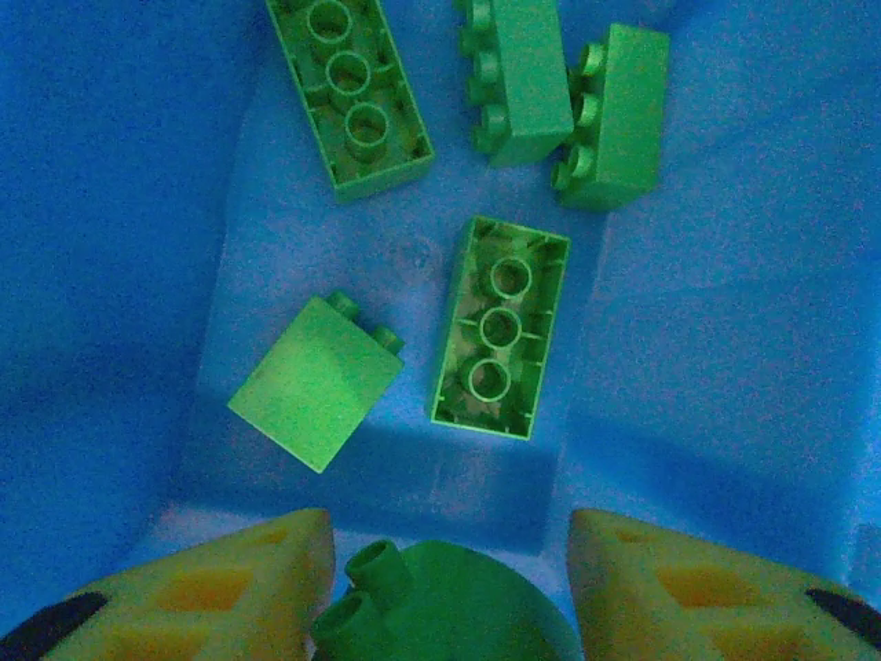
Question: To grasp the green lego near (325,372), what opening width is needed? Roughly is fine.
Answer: Edge to edge, the green lego near (325,372) spans 3 cm.

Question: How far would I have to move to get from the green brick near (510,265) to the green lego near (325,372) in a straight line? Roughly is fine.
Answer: The distance separating the green brick near (510,265) and the green lego near (325,372) is roughly 7 cm.

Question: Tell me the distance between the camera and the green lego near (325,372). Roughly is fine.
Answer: The green lego near (325,372) sits 15 cm from the camera.

